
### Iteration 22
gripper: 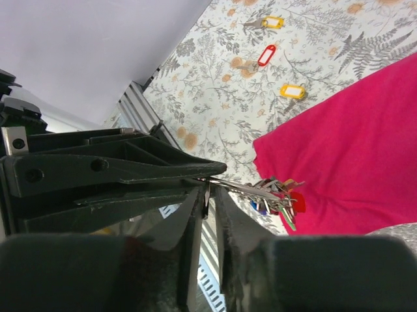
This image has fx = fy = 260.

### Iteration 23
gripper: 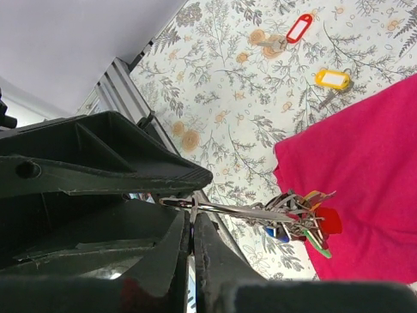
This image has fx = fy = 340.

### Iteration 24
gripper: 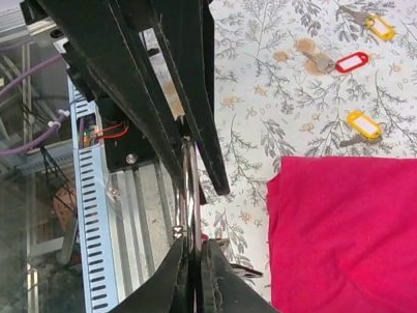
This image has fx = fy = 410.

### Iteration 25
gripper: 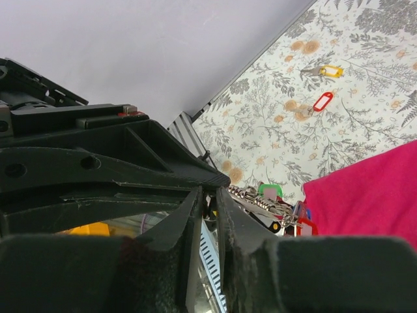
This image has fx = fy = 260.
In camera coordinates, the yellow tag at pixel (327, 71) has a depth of 22 inches.
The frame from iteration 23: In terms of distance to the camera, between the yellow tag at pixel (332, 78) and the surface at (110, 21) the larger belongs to the surface at (110, 21).
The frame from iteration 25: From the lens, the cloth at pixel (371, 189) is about 16 inches away.
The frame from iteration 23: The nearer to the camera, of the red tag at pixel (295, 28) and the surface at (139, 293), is the surface at (139, 293).
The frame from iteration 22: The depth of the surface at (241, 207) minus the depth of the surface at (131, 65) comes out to -10 inches.
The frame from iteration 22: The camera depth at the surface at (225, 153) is 21 inches.
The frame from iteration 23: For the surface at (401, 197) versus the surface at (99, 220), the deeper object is the surface at (401, 197).
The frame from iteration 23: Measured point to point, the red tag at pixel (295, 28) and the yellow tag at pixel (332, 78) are 4 inches apart.
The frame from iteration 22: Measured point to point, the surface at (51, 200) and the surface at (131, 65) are 27 inches apart.
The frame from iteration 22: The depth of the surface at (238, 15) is 23 inches.
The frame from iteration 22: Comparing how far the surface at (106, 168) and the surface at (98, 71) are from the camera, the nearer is the surface at (106, 168).
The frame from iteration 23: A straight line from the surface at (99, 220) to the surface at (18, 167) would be 2 inches long.
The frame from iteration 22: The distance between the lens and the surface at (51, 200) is 6 inches.
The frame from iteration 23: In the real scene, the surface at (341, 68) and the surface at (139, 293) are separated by 19 inches, point to point.
